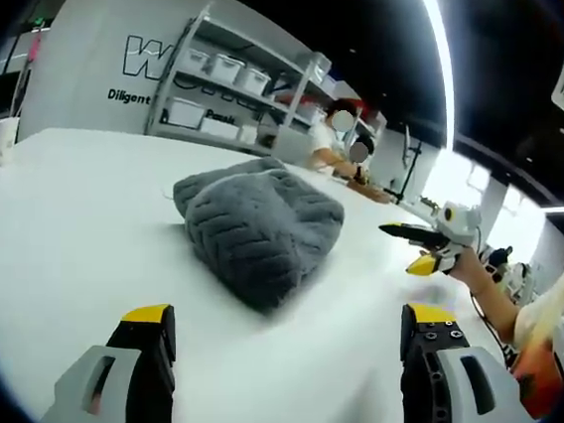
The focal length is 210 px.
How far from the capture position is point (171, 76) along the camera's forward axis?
4.327 ft

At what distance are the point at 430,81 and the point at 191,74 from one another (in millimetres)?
3448

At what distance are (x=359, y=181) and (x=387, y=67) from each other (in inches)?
106.90

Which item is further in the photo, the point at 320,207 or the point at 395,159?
the point at 395,159

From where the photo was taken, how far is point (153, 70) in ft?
5.12

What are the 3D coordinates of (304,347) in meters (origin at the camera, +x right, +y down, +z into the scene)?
(0.016, 0.103, 0.136)

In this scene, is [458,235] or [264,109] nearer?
[458,235]

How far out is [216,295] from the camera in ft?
0.51

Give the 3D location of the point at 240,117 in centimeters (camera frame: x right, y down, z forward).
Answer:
(-55.8, -126.3, 261.0)

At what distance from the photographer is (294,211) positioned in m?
0.23

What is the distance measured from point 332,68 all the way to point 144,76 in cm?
312.7

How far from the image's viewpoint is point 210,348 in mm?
109

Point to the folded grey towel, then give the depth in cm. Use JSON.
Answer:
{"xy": [258, 225], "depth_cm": 16.4}

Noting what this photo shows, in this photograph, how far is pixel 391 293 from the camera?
0.25m

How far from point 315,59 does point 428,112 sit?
2920mm

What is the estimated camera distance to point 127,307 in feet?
0.34

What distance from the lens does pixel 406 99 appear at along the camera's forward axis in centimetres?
334.7

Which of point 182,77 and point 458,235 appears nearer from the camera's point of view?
point 458,235

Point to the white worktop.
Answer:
[65,235]
